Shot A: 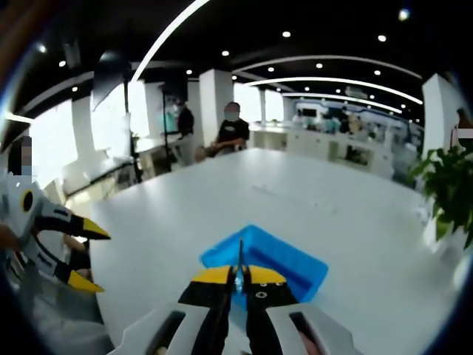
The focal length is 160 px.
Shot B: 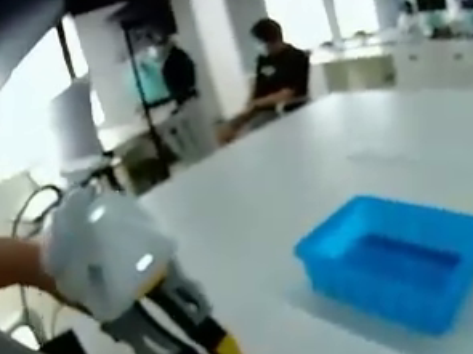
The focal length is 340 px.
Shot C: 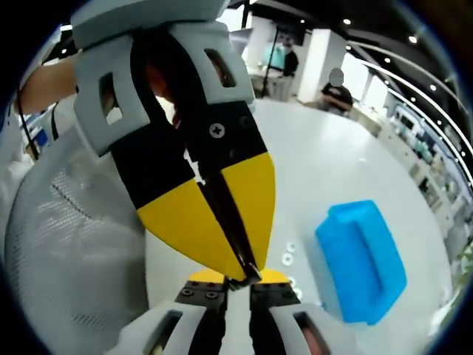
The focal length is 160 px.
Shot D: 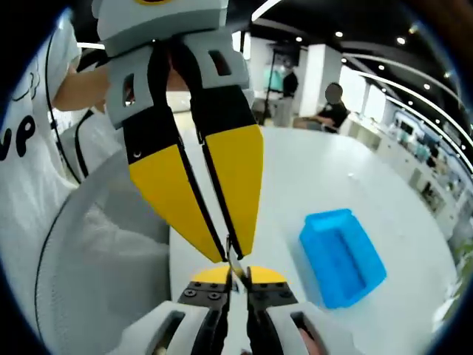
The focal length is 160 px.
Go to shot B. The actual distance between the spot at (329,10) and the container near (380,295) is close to 5837 mm.
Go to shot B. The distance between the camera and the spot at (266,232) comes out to 494 mm.
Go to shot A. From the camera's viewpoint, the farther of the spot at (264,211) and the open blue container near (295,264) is the spot at (264,211).
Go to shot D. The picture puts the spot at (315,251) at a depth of 217 mm.
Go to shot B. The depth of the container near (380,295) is 267 mm.
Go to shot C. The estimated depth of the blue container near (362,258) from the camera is 178 mm.
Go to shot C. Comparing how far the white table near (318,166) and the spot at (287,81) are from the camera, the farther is the spot at (287,81).
